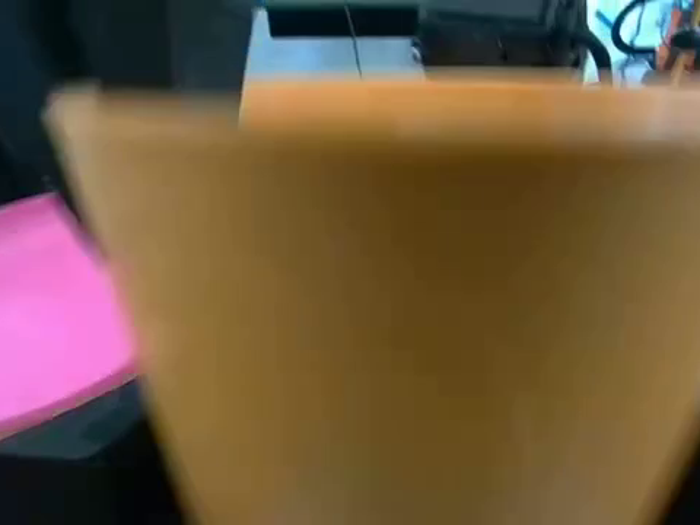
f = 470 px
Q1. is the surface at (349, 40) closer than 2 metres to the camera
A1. yes

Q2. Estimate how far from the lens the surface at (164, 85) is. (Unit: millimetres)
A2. 67 millimetres

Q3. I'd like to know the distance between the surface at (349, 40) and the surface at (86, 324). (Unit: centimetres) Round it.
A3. 60 centimetres

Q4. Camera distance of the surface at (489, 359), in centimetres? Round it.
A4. 5 centimetres

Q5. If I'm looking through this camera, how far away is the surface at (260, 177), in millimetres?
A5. 43 millimetres

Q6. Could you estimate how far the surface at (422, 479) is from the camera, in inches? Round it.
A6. 2 inches

